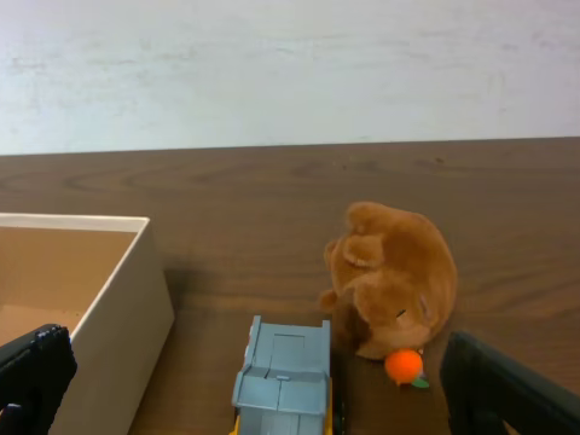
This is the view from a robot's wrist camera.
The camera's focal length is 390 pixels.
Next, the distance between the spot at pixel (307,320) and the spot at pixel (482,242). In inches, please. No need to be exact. 8
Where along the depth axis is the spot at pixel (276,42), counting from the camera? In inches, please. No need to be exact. 21
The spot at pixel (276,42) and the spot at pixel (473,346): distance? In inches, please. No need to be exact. 20
